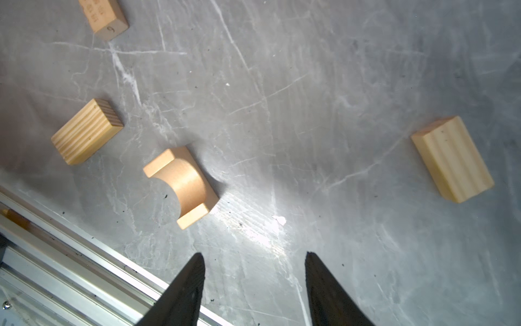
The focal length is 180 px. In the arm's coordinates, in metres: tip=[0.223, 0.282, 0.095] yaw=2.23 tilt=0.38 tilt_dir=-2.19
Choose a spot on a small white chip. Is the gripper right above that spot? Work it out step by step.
Small white chip: pixel (279, 220)
Spot straight below the gripper: (262, 204)
Error right in the picture ≈ 0.016 m
Error up in the picture ≈ -0.014 m
Picture right, in the arm's axes = (cos(yaw), sin(yaw)) = (cos(2.23), sin(2.23)) = (-0.612, 0.790)
Picture up, in the arm's axes = (-sin(yaw), cos(yaw)) = (-0.790, -0.612)
Move = error right × picture right + error up × picture up = 0.016 × (-0.612, 0.790) + (-0.014) × (-0.790, -0.612) = (0.001, 0.021) m
Goal = tip + move = (0.223, 0.282) + (0.001, 0.021) = (0.224, 0.303) m
Length of the move = √(0.001² + 0.021²) = 0.021 m
Lined up (within 0.02 m)? 0.021 ≥ 0.02, so no
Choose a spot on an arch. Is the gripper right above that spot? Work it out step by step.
Arch: pixel (183, 183)
Spot straight below the gripper: (262, 204)
Error right in the picture ≈ -0.071 m
Error up in the picture ≈ 0.022 m
Picture right, in the arm's axes = (cos(yaw), sin(yaw)) = (cos(2.23), sin(2.23)) = (-0.612, 0.790)
Picture up, in the arm's axes = (-sin(yaw), cos(yaw)) = (-0.790, -0.612)
Move = error right × picture right + error up × picture up = -0.071 × (-0.612, 0.790) + 0.022 × (-0.790, -0.612) = (0.026, -0.070) m
Goal = tip + move = (0.223, 0.282) + (0.026, -0.070) = (0.249, 0.212) m
Length of the move = √(0.026² + (-0.070)²) = 0.075 m
Lined up (within 0.02 m)? 0.075 ≥ 0.02, so no
